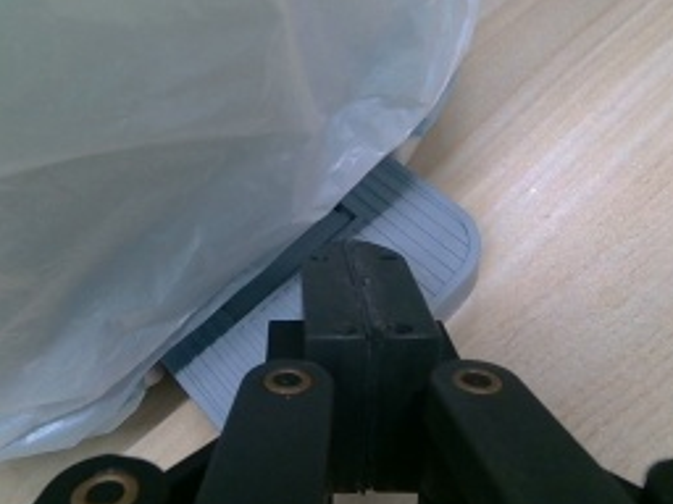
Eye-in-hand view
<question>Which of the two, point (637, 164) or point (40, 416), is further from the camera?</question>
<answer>Point (637, 164)</answer>
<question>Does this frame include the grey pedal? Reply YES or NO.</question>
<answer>YES</answer>
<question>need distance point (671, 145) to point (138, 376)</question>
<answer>0.125 metres</answer>
